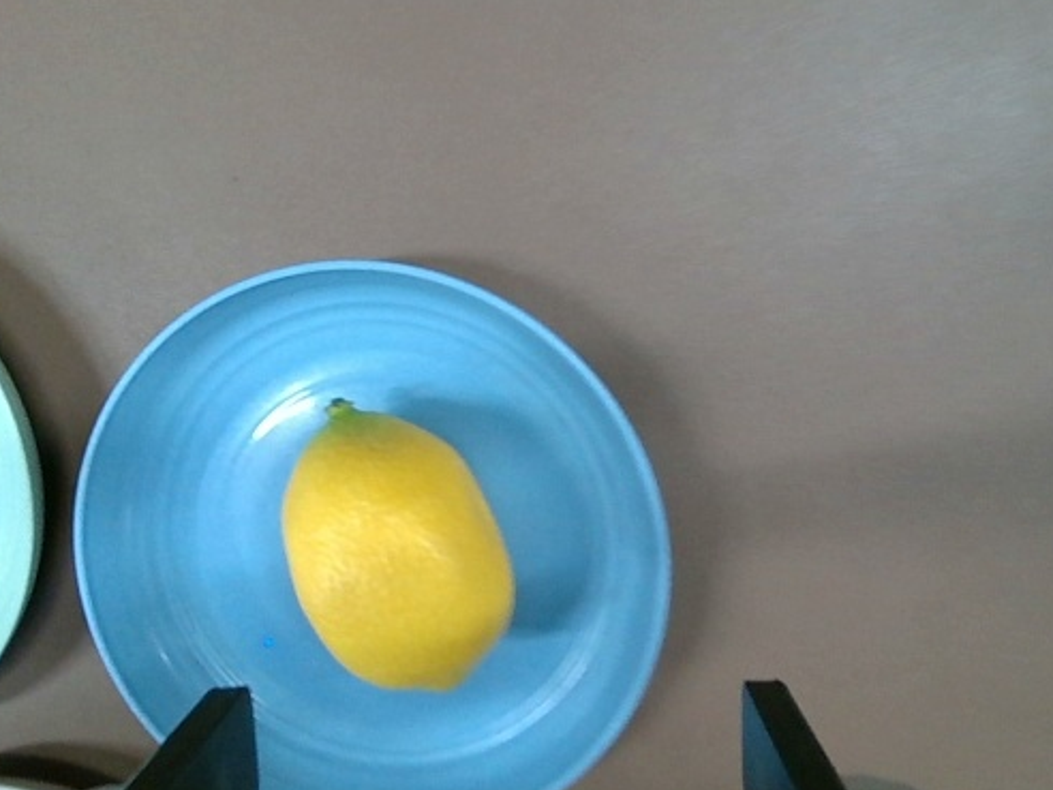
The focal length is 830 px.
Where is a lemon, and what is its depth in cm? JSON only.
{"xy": [401, 570], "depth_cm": 22.8}
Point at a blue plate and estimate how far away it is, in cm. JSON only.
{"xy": [204, 427], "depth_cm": 28.0}
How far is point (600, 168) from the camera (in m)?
0.267
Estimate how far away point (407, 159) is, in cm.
27.2
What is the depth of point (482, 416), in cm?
27.4
